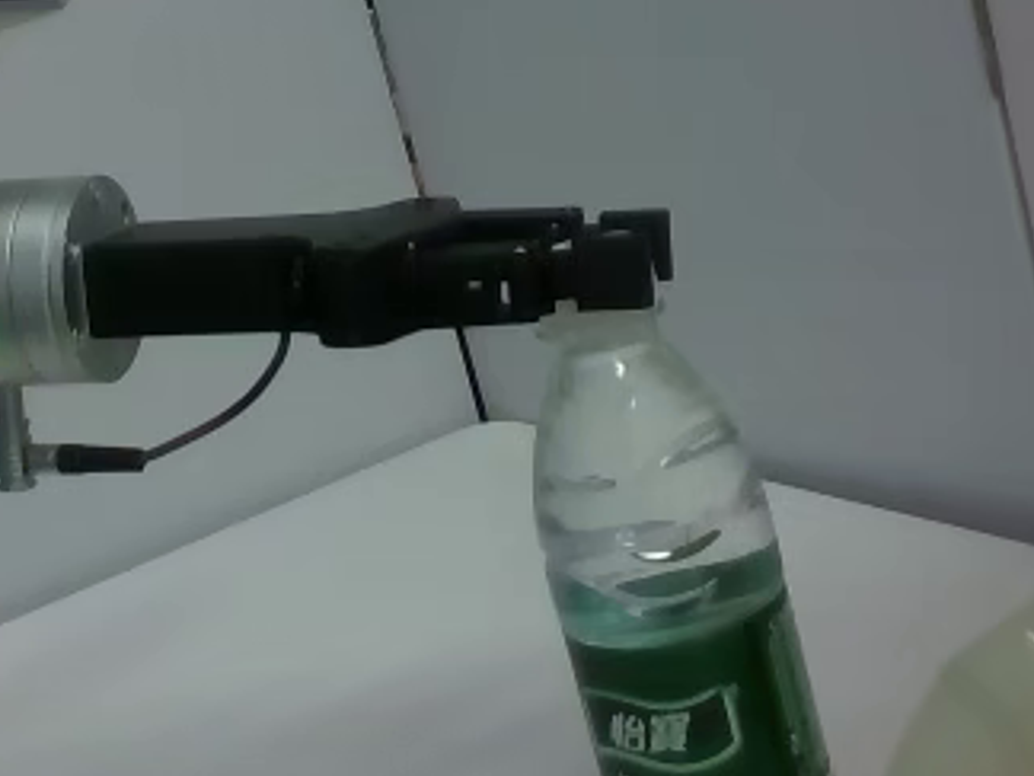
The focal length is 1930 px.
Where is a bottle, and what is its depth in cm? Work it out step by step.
Location: (649, 506)
Edge pixels: (568, 650), (786, 598)
Size in pixels = √((786 - 568)² + (650 - 598)²) = 224 px
Physical size ≈ 5.6 cm
Distance = focal length × physical size / size in pixels = 1930 × 5.6 / 224 = 48.2 cm
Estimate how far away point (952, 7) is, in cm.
67.3
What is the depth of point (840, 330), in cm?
78.2
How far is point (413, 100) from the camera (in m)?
1.00
